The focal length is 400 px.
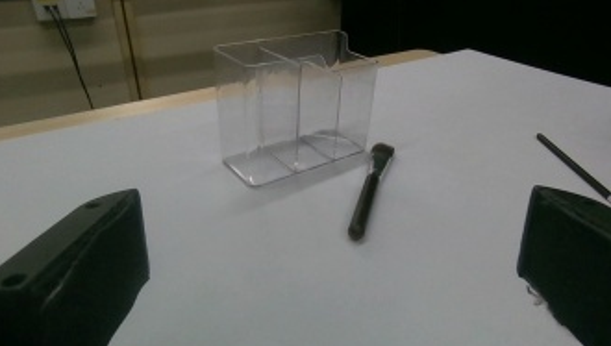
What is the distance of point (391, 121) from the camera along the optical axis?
0.45 m

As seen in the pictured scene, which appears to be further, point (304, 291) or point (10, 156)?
point (10, 156)

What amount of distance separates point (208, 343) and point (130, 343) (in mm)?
40

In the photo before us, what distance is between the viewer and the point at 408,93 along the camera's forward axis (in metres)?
0.53

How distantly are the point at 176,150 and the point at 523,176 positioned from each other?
31.2 centimetres

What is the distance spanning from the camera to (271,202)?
0.31m

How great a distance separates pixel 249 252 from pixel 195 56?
1.46 metres

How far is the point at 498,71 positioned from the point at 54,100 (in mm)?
1324

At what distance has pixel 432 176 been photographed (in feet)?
1.15

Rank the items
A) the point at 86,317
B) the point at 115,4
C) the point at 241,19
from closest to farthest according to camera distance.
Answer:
the point at 86,317, the point at 115,4, the point at 241,19

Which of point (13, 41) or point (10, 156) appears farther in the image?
point (13, 41)

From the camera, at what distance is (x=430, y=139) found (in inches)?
16.27

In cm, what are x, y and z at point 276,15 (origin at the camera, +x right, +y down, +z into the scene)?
(-12.4, -67.2, 172.1)

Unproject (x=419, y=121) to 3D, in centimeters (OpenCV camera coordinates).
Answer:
(12.6, -5.8, 45.2)

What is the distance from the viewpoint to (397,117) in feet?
1.51

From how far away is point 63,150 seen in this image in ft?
1.20

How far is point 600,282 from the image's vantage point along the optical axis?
0.07 m

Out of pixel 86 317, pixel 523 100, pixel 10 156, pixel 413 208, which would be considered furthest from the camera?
pixel 523 100

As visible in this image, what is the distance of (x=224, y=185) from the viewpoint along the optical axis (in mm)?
326

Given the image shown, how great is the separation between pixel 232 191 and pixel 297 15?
1626 mm

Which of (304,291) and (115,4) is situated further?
(115,4)

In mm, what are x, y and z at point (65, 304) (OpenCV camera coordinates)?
(-37, 20, 60)

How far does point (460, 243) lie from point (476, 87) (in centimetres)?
34.5
